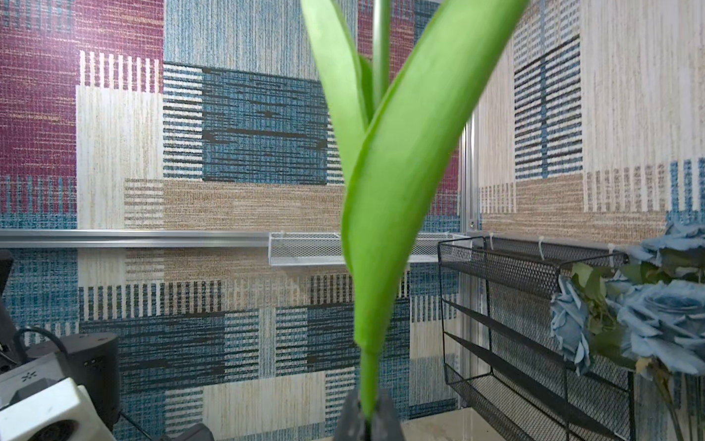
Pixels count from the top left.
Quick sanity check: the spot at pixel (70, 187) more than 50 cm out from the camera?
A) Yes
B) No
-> A) Yes
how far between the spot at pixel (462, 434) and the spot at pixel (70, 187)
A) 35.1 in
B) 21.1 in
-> A) 35.1 in
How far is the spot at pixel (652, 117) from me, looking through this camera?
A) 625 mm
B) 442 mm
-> B) 442 mm
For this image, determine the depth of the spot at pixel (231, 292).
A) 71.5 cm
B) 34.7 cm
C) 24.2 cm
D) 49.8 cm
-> A) 71.5 cm
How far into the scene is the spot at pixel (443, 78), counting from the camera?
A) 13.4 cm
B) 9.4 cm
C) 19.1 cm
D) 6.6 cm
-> D) 6.6 cm
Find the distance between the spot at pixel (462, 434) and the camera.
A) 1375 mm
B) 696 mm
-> B) 696 mm
